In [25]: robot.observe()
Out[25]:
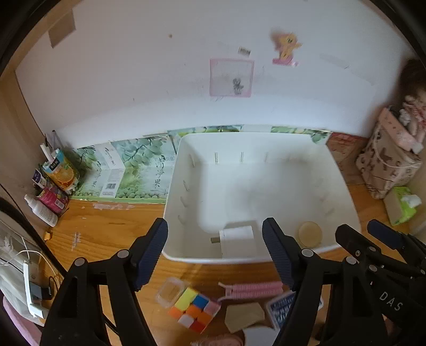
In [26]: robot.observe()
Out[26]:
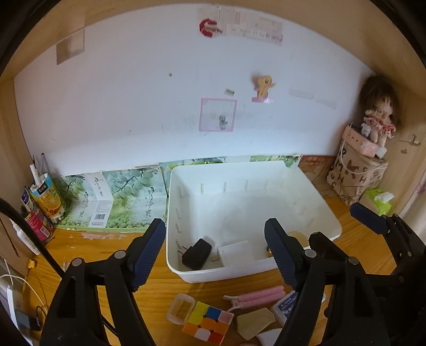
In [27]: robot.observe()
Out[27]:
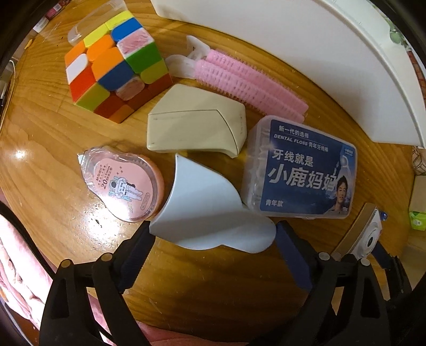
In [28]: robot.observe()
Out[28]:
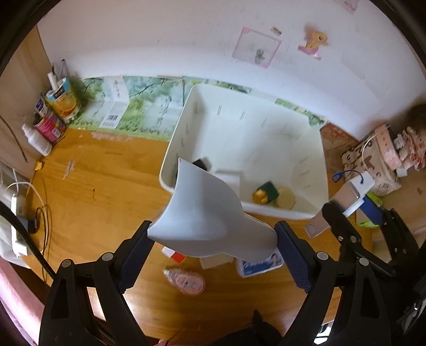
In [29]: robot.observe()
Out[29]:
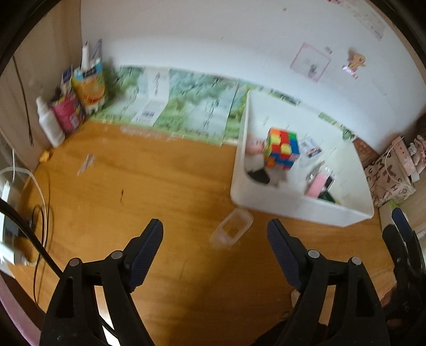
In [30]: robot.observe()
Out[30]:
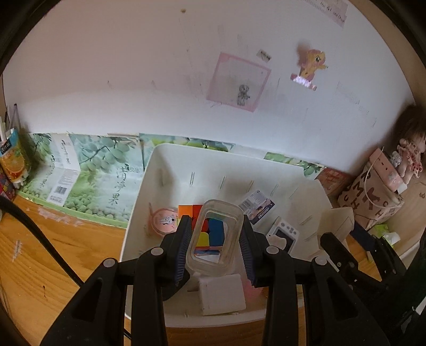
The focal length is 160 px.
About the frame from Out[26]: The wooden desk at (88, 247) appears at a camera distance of 27 centimeters.
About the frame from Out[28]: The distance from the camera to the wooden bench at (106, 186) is 30 centimeters.
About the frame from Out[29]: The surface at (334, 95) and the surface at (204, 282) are 45 centimeters apart.
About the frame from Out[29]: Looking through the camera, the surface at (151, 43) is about 24 centimeters away.
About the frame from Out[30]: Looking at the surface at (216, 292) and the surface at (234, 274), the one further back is the surface at (234, 274).
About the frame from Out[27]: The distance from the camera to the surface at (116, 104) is 8 centimeters.
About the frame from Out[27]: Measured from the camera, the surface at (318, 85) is 12 centimeters away.
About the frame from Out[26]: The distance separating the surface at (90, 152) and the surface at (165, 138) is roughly 19 centimeters.
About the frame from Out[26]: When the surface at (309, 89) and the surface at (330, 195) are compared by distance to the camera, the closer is the surface at (309, 89).
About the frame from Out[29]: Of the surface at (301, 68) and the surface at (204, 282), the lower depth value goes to the surface at (204, 282).
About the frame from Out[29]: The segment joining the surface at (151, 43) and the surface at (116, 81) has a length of 15 centimeters.
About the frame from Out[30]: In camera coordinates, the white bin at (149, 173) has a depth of 22 centimeters.
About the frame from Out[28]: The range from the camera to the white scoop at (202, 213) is 9 centimeters.
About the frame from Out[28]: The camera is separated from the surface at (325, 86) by 25 centimeters.
